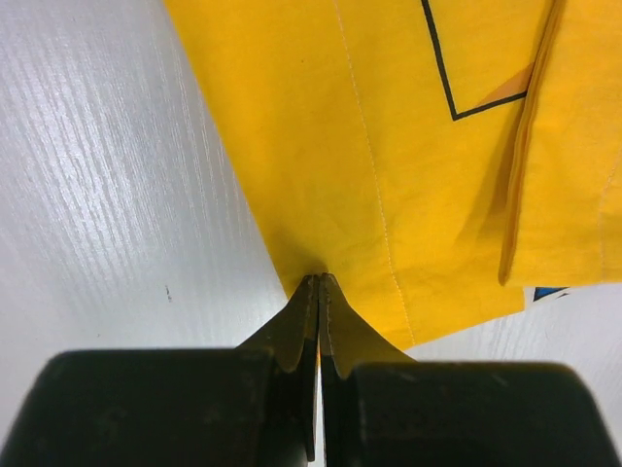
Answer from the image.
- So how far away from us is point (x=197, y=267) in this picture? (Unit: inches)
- about 5.3 inches
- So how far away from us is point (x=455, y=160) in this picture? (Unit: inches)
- about 5.1 inches
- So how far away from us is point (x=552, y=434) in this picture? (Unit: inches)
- about 1.2 inches
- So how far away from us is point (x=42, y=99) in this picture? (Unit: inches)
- about 3.9 inches
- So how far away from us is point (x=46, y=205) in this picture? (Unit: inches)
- about 4.5 inches
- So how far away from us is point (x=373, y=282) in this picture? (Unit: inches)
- about 5.9 inches
